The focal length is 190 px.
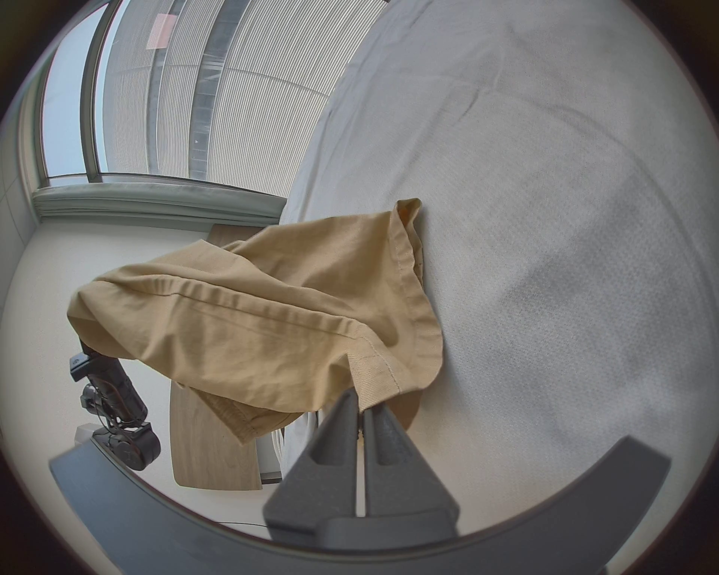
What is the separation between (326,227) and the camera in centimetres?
16.1

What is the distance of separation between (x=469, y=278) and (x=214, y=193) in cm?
139.1

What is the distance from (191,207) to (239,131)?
1.817 feet

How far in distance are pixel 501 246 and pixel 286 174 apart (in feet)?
4.426

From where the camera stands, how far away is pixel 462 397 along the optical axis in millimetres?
101

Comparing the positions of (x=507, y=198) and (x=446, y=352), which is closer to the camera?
(x=507, y=198)

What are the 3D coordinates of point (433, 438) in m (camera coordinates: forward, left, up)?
(0.112, -0.053, -0.107)

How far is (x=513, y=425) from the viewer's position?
0.070 meters

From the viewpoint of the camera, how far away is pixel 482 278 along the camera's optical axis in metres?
0.100

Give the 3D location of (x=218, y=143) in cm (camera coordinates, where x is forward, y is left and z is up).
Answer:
(82.1, 83.6, 85.9)

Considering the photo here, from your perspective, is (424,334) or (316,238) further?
(316,238)

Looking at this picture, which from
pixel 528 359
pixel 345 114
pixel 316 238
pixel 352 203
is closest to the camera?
pixel 528 359

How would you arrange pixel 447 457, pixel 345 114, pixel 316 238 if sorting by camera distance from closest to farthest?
pixel 447 457 < pixel 316 238 < pixel 345 114

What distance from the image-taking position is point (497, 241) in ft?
0.305

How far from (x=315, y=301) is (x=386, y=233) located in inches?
3.01

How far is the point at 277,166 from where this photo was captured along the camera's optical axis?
3.434ft

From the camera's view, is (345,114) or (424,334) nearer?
(424,334)

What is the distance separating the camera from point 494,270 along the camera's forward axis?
94 millimetres

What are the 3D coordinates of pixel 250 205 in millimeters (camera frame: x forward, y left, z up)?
(1091, 698, 531)

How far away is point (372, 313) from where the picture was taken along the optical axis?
13.9 centimetres

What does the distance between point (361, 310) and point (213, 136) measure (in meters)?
1.395

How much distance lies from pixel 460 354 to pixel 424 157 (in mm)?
157

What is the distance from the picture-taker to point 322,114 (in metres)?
0.657
